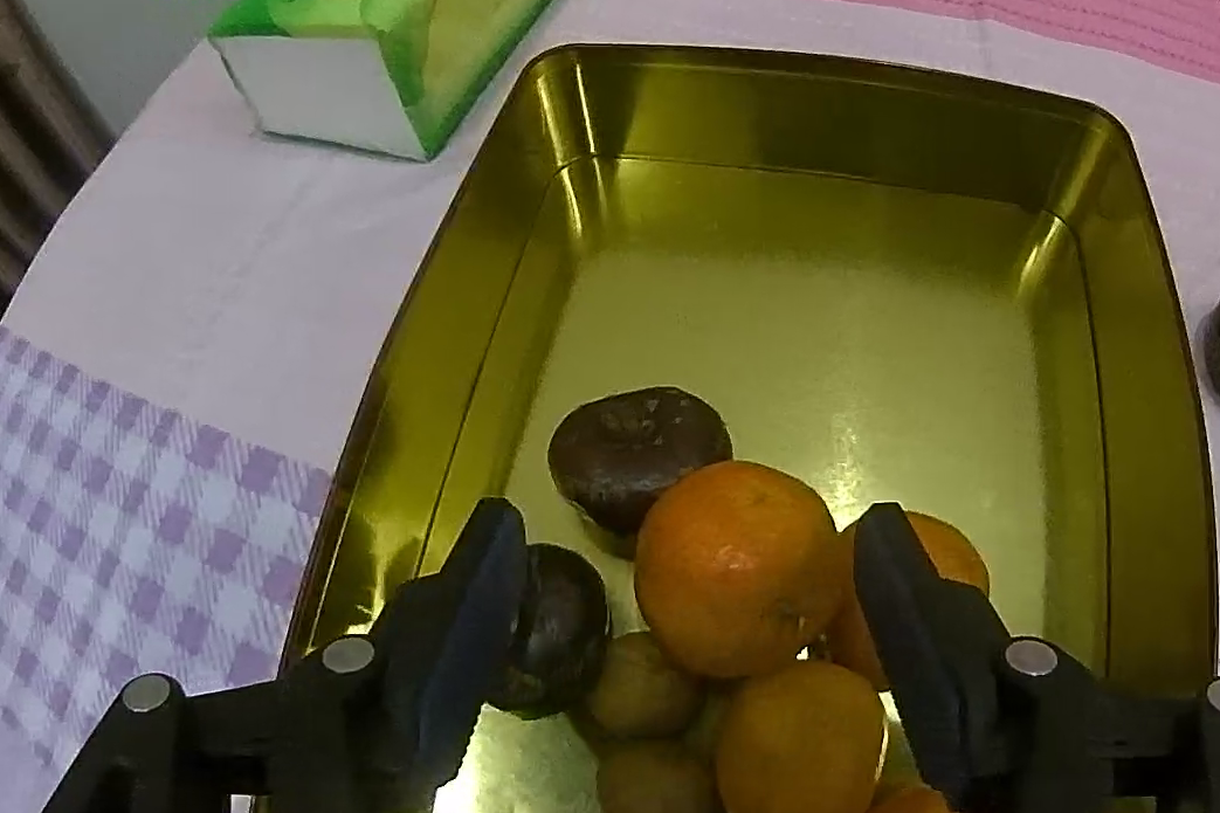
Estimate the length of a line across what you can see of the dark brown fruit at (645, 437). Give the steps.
True span: about 3.7 cm
Opposite edges: (568, 499), (698, 397)
Span in the image = sqrt((698 - 568)^2 + (499 - 397)^2) = 165 px
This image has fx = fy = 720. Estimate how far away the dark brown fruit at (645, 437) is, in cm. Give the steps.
Depth = focal length * true span / span in the image = 720 * 3.7 / 165 = 16.1 cm
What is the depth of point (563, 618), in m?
0.133
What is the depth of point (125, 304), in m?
0.223
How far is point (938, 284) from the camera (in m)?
0.204
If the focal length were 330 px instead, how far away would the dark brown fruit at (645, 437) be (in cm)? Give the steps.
Depth = focal length * true span / span in the image = 330 * 3.7 / 165 = 7.4 cm
